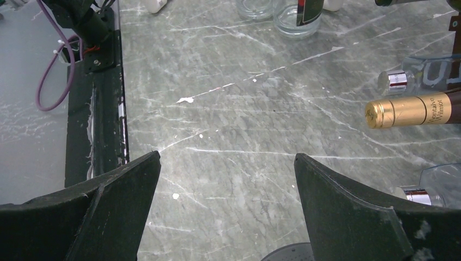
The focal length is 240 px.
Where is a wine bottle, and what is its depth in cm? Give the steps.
Location: (434, 108)
Edges: (412, 96), (414, 124)
Size in the image = sqrt((414 - 412)**2 + (124 - 96)**2) = 28 px
Actual size ~ 2.6 cm
Distance = focal length * actual size / size in the image = 240 * 2.6 / 28 = 22.3 cm
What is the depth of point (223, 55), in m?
0.476
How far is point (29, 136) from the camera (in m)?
0.470
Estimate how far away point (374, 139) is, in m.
0.358
